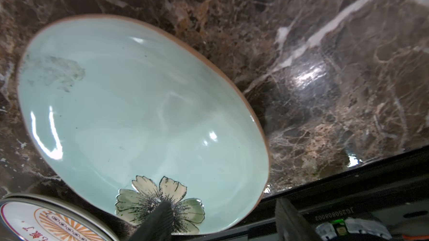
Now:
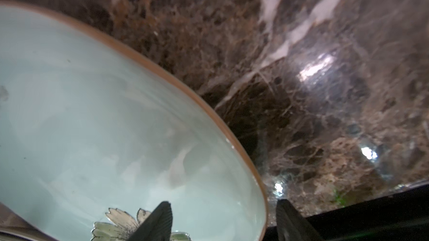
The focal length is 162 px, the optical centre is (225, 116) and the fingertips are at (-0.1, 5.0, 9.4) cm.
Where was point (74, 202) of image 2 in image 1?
[107, 169]
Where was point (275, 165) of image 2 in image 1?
[275, 143]
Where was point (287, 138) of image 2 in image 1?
[286, 123]
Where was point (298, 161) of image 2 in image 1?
[291, 141]
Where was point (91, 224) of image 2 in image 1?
[117, 190]
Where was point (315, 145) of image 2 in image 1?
[304, 129]
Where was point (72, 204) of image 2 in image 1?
[104, 170]
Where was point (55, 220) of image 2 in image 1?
[86, 184]
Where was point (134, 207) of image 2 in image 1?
[158, 175]
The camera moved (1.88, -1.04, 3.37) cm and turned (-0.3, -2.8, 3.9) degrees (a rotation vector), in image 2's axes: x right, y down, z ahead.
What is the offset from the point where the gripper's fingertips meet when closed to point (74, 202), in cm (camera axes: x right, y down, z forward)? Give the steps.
In image 1: (107, 169)
Lens distortion: small
Corrected for the turn = (107, 169) rotated by (0.3, 2.8, -3.9) degrees = (123, 174)
Shift in x = 123 - 74 = 49 px
Pixels from centre = 123 - 225 = -102 px
Depth = (focal length * move right - pixels from centre * move ahead) / shift = (162 * 1.88 - (-102) * 3.37) / 49 = (304.56 - (-343.74)) / 49 = 648.3 / 49 = 13.2 cm
Right of the camera ~ -12.3 cm
Down from the camera ~ 6.6 cm
Offset = (right, down, depth) - fingertips = (-12.3, 6.6, 13.2) - (-0.1, 5.0, 9.4) = (-12.2, 1.6, 3.8) cm
Between the fingers? no
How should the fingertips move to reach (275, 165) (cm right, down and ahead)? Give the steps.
In image 1: (275, 143)
Lens distortion: small
Corrected for the turn = (275, 143) rotated by (0.3, 2.8, -3.9) degrees = (285, 139)
Shift in y = 139 - 165 = -26 px
Pixels from centre = 139 - 116 = 23 px
Depth = (focal length * move down - pixels from centre * move ahead) / shift = (162 * (-1.04) - 23 * 3.37) / (-26) = (-168.48 - 77.51) / (-26) = -245.99 / (-26) = 9.5 cm
Right of the camera ~ 2.9 cm
Down from the camera ~ 2.7 cm
Offset = (right, down, depth) - fingertips = (2.9, 2.7, 9.5) - (-0.1, 5.0, 9.4) = (3.0, -2.3, 0.1) cm
Between the fingers? no
